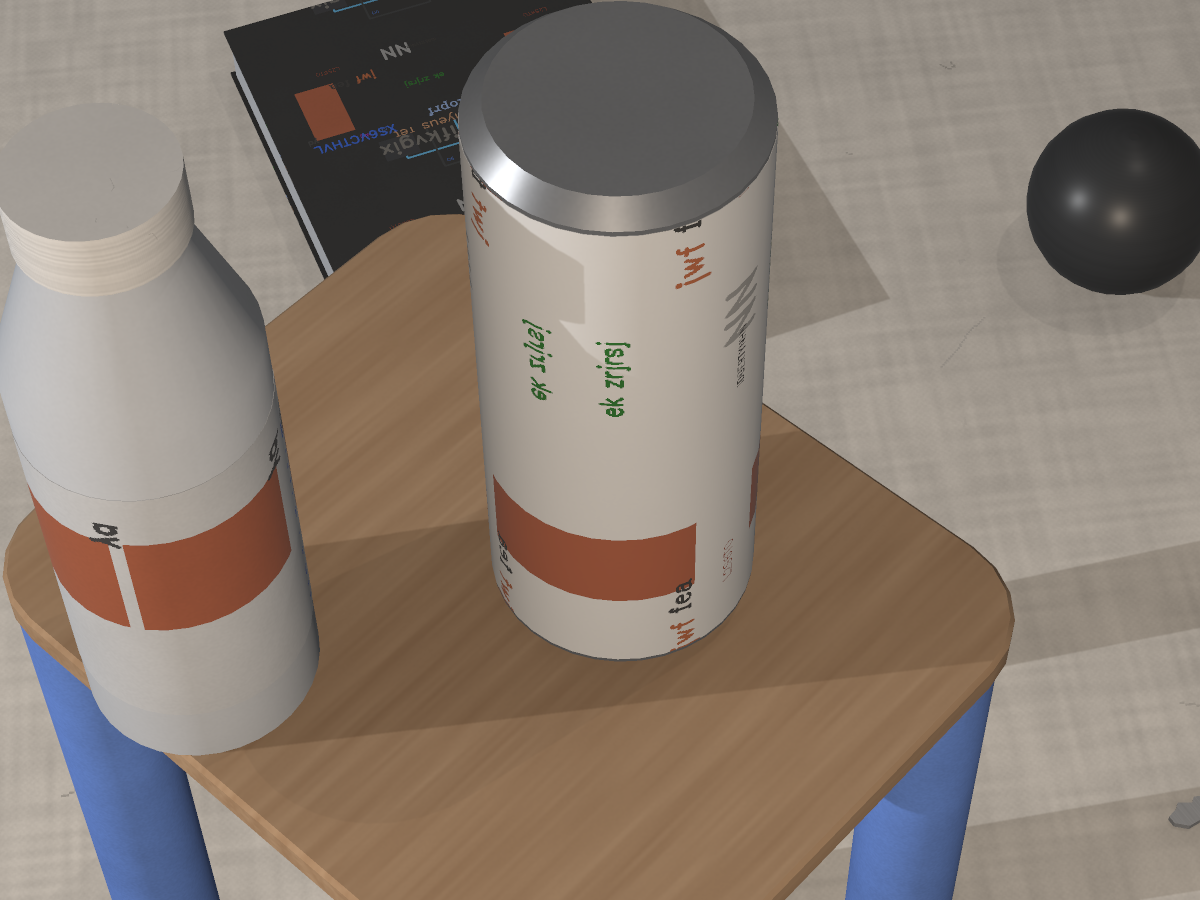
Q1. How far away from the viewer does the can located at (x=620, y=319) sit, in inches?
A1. about 17.5 inches

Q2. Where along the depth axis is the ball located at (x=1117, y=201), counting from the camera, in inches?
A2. about 31.9 inches

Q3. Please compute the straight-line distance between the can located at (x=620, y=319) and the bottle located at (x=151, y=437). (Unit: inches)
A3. about 3.1 inches

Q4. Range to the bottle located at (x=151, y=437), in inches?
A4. about 17.4 inches

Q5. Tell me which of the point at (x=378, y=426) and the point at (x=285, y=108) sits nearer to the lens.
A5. the point at (x=378, y=426)

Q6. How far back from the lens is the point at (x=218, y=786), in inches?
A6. about 20.3 inches

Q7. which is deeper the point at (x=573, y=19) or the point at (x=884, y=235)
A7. the point at (x=884, y=235)

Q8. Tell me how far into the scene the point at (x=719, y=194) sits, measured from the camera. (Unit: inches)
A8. about 16.9 inches

